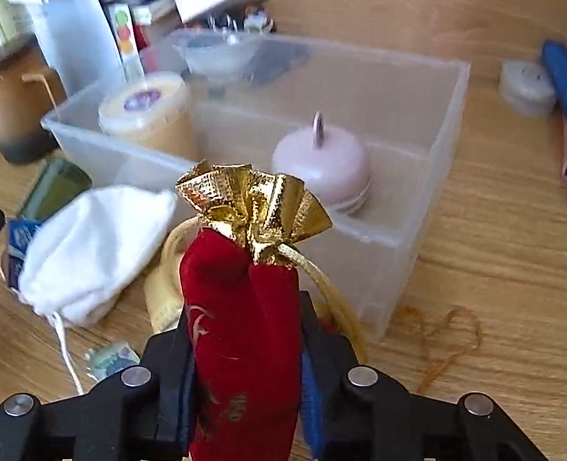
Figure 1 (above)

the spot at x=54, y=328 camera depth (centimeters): 20.4
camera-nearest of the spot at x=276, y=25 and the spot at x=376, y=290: spot at x=376, y=290
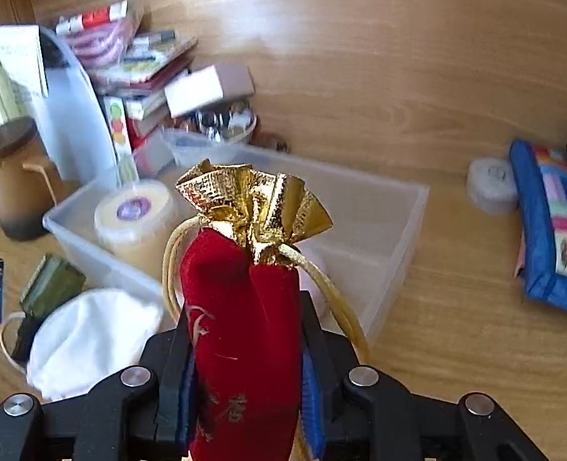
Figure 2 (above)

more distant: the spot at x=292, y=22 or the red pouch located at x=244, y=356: spot at x=292, y=22
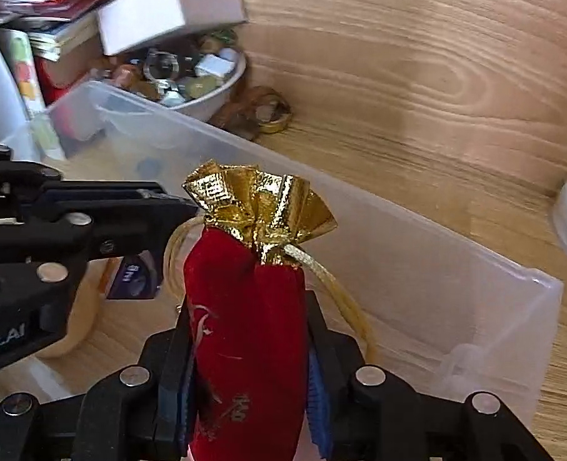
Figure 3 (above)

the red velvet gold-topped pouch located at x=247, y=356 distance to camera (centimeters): 8.8
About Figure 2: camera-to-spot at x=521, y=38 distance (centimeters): 29.1
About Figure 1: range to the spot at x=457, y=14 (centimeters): 31.5
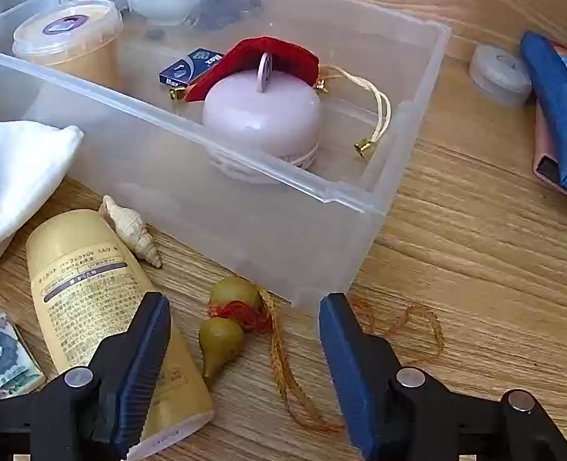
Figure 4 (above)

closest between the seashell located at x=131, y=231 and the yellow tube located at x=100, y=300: yellow tube
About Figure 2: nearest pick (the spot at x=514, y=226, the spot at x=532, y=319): spot at x=532, y=319
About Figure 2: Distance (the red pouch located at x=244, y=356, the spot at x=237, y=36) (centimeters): 39.7
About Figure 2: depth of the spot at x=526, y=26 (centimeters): 28.1
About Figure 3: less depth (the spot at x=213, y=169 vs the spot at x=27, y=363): spot at x=213, y=169
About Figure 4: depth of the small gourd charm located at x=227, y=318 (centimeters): 13.8
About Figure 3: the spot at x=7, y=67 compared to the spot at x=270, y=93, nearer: spot at x=7, y=67
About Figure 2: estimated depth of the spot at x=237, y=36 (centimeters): 39.5
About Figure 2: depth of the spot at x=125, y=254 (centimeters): 27.0
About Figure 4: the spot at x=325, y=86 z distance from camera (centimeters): 25.0
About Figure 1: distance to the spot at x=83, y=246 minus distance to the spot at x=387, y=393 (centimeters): 10.9
